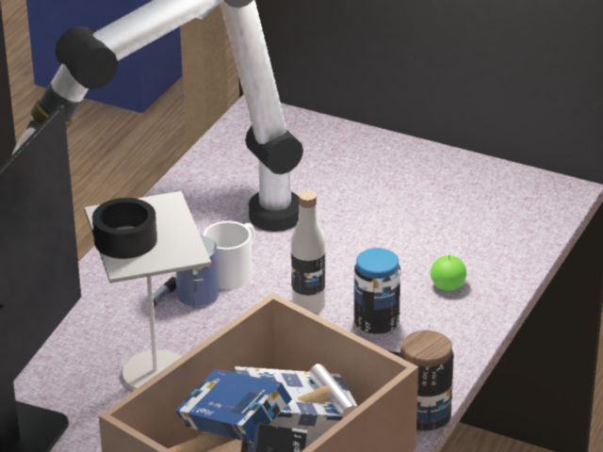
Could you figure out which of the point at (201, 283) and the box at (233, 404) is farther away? the point at (201, 283)
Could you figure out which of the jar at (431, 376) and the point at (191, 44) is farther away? the point at (191, 44)
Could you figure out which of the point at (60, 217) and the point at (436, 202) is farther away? the point at (436, 202)
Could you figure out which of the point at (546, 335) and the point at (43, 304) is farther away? the point at (546, 335)
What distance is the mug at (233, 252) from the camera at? Estimated at 3.50 meters.
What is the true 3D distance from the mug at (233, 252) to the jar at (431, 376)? Around 0.51 meters.
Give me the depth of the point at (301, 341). It's about 3.25 meters away.
